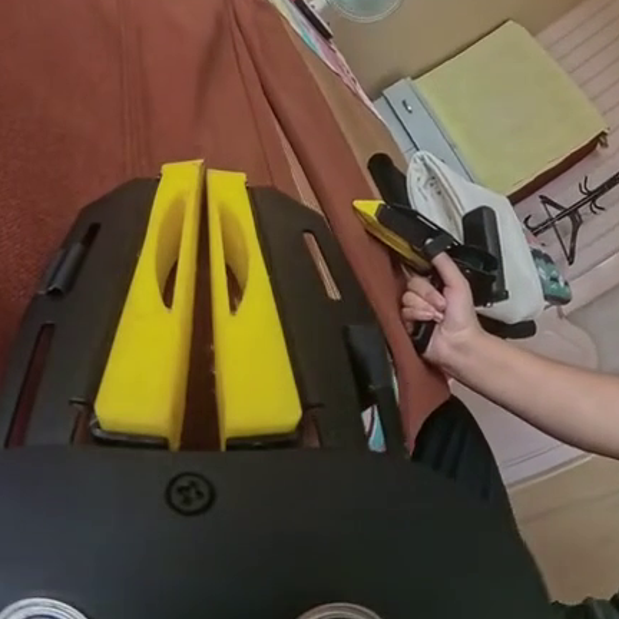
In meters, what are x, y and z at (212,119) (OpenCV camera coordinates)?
(-0.074, -0.148, 0.288)

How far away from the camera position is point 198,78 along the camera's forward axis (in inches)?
11.41

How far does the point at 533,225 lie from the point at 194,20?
308.6cm

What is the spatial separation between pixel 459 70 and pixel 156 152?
3307mm

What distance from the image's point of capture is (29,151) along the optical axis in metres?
0.130

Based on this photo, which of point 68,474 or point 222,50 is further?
point 222,50

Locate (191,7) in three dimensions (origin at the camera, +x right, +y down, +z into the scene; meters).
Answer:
(-0.114, -0.311, 0.327)

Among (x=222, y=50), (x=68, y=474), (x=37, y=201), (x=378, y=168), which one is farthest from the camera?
(x=378, y=168)

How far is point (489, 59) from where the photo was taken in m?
2.641

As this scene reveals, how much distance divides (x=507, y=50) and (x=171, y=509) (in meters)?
3.565

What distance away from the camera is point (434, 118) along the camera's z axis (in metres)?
2.774

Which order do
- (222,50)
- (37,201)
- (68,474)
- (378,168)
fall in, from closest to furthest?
(68,474), (37,201), (222,50), (378,168)

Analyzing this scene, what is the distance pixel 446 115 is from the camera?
9.126ft

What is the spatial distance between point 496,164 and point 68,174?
307.4 cm

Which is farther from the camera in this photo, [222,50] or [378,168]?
[378,168]

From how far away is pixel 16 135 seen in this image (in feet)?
0.410

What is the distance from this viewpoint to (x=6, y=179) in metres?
0.118

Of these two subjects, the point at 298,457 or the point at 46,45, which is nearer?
the point at 298,457

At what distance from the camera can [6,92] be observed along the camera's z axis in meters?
0.122

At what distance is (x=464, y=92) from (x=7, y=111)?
330.1 centimetres

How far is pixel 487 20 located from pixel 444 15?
470mm

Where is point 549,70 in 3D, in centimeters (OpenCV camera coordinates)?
(193.9, -157.8, 247.8)

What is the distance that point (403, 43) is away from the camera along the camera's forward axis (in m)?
2.506
